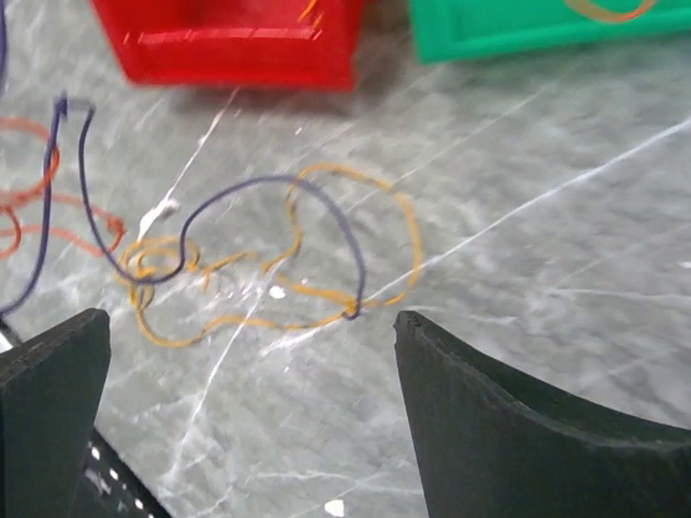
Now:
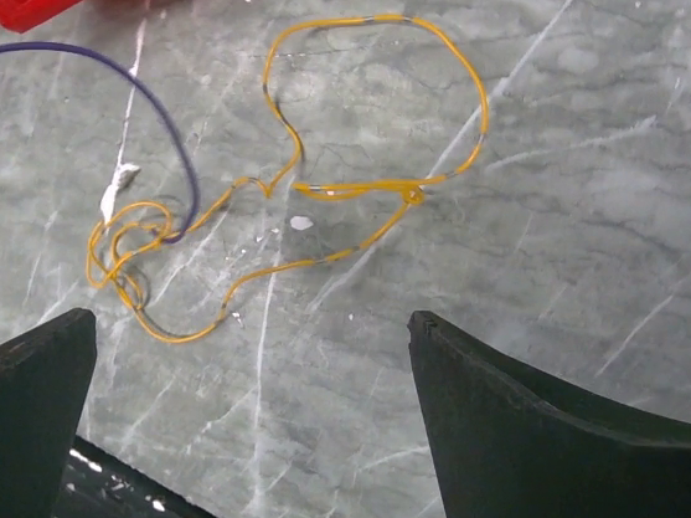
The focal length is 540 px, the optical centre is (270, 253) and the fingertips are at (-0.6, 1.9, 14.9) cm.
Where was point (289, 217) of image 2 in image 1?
[271, 285]
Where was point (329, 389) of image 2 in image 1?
[253, 412]
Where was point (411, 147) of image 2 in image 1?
[367, 273]
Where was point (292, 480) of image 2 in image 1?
[203, 467]
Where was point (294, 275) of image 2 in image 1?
[259, 326]
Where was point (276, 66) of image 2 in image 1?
[301, 182]
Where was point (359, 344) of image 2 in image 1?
[285, 389]
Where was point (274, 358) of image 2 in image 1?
[223, 377]
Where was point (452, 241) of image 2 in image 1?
[369, 345]
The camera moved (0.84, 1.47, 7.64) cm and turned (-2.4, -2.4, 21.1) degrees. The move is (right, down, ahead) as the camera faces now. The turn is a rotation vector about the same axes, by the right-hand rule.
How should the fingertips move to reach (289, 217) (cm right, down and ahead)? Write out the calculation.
Same point in image 1: (271, 285)
Lens distortion: small
Without the rotation = (271, 285) rotated by (2.4, 2.4, -21.1) degrees = (300, 256)
Shift in y = 256 - 217 = 39 px
Pixels from centre = 256 - 253 = 3 px
Depth = (focal length * move down - pixels from centre * move ahead) / shift = (540 * 1.47 - 3 * 7.64) / 39 = (793.8 - 22.92) / 39 = 770.88 / 39 = 19.8 cm
Right of the camera = (x - centre x) * depth / focal length = (289 - 270) * 19.8 / 540 = 0.7 cm
Down from the camera = (y - centre y) * depth / focal length = (217 - 253) * 19.8 / 540 = -1.3 cm
From the fingertips = (right, down, depth) - fingertips = (0.7, -1.3, 19.8) - (-0.6, 1.9, 14.9) = (1.3, -3.2, 4.9) cm
Between the fingers? no
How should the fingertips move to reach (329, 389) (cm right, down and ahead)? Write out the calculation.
Same point in image 1: (253, 412)
Lens distortion: small
Without the rotation = (253, 412) rotated by (2.4, 2.4, -21.1) degrees = (329, 380)
Shift in y = 380 - 389 = -9 px, too small to triangulate
Depth: about 20.0 cm
Right of the camera = (x - centre x) * depth / focal length = (329 - 270) * 20.0 / 540 = 2.2 cm
Down from the camera = (y - centre y) * depth / focal length = (389 - 253) * 20.0 / 540 = 5.0 cm
From the fingertips = (right, down, depth) - fingertips = (2.2, 5.0, 20.0) - (-0.6, 1.9, 14.9) = (2.8, 3.1, 5.1) cm
Between the fingers? no
